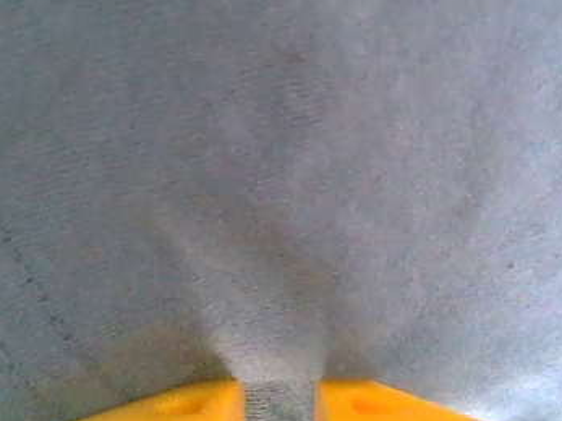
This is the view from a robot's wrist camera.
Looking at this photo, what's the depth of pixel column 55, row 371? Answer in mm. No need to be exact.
About 83 millimetres.
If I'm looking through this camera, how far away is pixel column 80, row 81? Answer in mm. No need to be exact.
About 65 millimetres.
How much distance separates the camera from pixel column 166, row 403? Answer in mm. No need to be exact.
About 80 millimetres.
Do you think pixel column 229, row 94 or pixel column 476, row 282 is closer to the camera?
Pixel column 229, row 94.
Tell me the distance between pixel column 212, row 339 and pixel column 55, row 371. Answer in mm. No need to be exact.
About 21 millimetres.
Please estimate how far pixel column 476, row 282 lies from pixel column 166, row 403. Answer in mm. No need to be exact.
About 50 millimetres.
